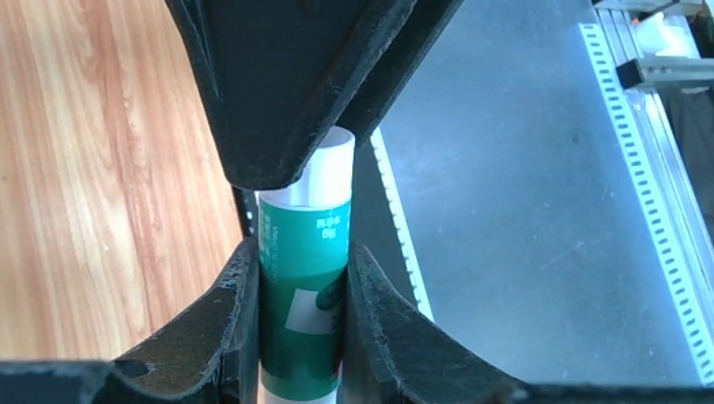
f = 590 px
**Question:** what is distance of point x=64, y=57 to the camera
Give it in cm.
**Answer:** 33.2 cm

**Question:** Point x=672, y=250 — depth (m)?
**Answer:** 0.672 m

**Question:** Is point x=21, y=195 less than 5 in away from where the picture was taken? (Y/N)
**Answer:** N

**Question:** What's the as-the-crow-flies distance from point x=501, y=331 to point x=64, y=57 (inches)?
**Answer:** 14.8 in

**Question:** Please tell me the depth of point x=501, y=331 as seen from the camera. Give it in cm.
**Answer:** 48.4 cm

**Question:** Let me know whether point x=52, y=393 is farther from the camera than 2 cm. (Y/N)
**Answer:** Y

